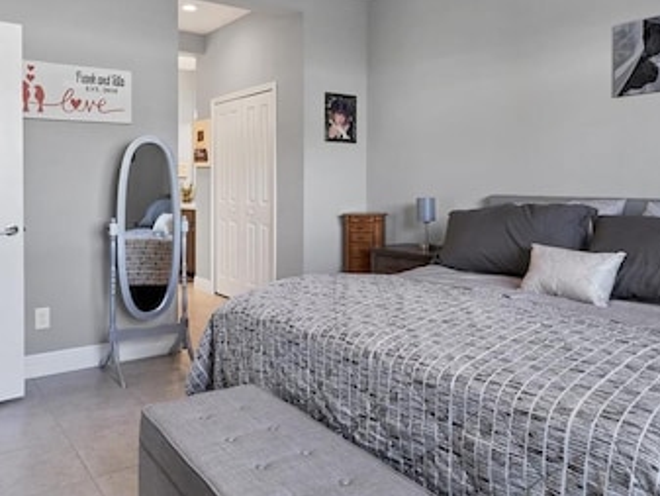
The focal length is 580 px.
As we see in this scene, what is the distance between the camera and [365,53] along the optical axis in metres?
4.95

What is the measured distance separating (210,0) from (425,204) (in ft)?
7.27

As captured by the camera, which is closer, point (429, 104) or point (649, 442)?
point (649, 442)

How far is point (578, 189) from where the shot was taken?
3535 millimetres

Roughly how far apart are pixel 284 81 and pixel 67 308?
8.31 feet

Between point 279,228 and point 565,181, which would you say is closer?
point 565,181

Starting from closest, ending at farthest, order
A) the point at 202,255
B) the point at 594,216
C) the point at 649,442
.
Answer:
the point at 649,442, the point at 594,216, the point at 202,255

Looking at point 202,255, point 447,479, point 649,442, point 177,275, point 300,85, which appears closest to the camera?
point 649,442

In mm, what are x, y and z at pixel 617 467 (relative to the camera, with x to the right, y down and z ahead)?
(564, 427, 1230)

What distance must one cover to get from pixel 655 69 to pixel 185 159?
4.63 m

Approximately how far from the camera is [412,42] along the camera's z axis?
14.8 feet

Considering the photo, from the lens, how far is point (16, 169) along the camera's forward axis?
302 cm

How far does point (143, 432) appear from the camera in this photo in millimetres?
1909

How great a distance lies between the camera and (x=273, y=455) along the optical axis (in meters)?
1.61

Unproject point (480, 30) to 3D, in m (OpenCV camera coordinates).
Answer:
(1.04, -1.52, 3.99)

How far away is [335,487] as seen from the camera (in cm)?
146

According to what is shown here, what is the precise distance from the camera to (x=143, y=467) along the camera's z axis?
1.91 meters

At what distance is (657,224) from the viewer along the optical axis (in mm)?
2693

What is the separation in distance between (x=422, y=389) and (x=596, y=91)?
2551mm

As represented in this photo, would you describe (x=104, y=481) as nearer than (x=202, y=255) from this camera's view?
Yes

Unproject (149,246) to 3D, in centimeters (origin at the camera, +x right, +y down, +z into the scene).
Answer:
(-121, -2, 382)

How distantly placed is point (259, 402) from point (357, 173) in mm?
3296

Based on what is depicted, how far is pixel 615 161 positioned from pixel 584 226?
1.73 feet
